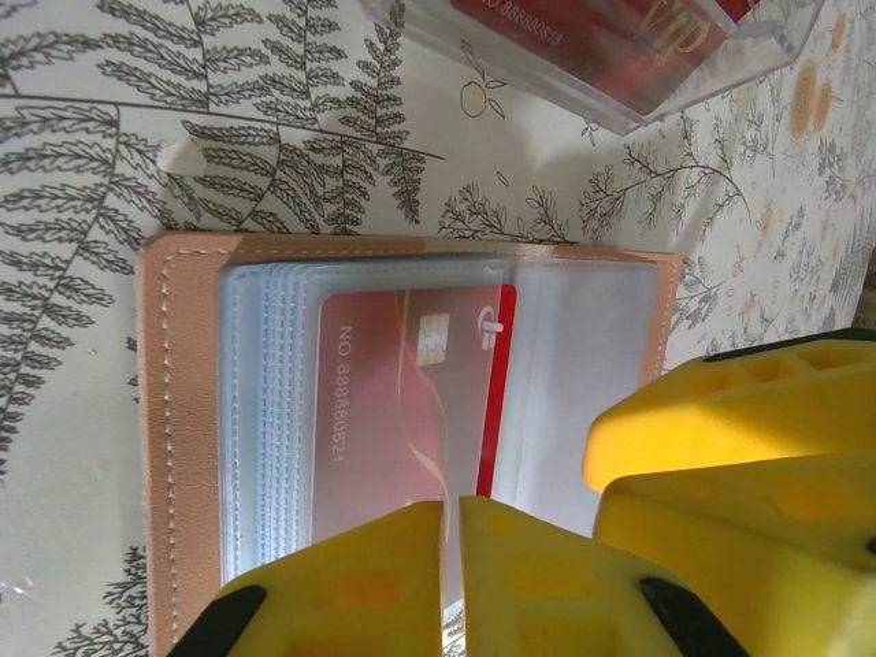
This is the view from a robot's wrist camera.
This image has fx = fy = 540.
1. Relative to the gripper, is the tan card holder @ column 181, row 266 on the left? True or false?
true
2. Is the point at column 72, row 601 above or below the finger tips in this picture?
below
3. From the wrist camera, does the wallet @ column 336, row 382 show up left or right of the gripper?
left
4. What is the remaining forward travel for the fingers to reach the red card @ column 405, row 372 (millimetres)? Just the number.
25
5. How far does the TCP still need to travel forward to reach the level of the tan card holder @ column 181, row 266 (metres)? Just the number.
0.009
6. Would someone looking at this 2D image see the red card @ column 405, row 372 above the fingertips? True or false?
true
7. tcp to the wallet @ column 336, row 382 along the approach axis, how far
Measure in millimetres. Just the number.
14
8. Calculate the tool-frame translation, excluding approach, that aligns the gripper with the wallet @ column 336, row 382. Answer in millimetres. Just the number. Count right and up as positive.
-21, 20
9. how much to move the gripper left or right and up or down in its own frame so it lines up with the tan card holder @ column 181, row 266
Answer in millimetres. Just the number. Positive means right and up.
-42, 45
